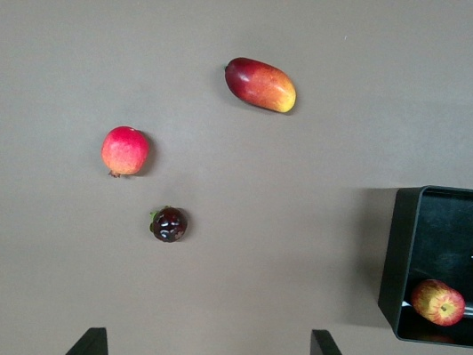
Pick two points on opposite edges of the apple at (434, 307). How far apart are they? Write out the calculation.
True size: about 6.5 cm
Opposite edges: (427, 320), (448, 286)
Size in the image = sqrt((448 - 427)^2 + (320 - 286)^2) = 40 px
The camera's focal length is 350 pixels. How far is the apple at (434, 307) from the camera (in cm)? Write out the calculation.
Distance = focal length * true size / size in the image = 350 * 6.5 / 40 = 56.9 cm
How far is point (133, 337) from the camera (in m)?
0.666
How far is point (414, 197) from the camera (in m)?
0.515
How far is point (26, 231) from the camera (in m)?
0.647
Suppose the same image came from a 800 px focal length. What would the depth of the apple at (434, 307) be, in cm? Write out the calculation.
Distance = focal length * true size / size in the image = 800 * 6.5 / 40 = 130.0 cm
